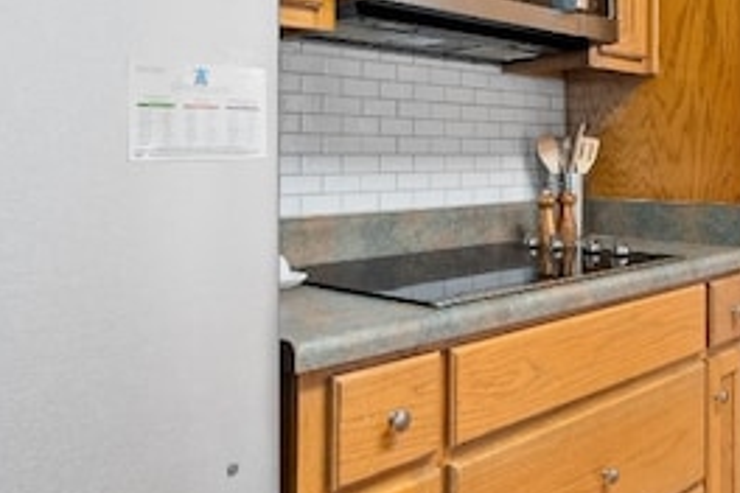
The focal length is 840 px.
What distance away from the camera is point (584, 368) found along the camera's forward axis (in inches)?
61.0

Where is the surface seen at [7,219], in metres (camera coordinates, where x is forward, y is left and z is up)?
(0.89, 0.32, 0.03)

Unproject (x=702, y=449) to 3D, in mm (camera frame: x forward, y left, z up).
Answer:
(1891, -769, -474)

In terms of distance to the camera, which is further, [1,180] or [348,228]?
[348,228]

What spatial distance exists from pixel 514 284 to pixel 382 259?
0.53m

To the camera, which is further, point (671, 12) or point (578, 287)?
point (671, 12)

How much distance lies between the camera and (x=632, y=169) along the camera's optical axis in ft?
7.37

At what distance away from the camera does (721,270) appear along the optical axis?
1878 millimetres

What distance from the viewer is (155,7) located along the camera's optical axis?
37.8 inches

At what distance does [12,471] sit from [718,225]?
1672 mm

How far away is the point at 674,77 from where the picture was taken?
6.95ft

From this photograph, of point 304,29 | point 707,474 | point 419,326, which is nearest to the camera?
point 419,326

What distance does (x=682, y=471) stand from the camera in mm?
1834

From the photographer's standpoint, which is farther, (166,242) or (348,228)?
(348,228)

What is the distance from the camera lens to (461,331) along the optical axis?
52.6 inches

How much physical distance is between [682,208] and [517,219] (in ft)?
1.49

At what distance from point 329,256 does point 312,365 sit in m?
0.79

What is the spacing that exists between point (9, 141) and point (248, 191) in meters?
0.26

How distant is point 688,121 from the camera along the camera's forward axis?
6.88 ft

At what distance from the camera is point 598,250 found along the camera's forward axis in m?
2.01

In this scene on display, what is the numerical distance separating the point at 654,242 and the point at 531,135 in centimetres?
47

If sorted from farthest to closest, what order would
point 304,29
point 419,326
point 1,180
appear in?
point 304,29, point 419,326, point 1,180

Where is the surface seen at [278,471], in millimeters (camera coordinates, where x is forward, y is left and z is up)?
(1150, 99, -276)
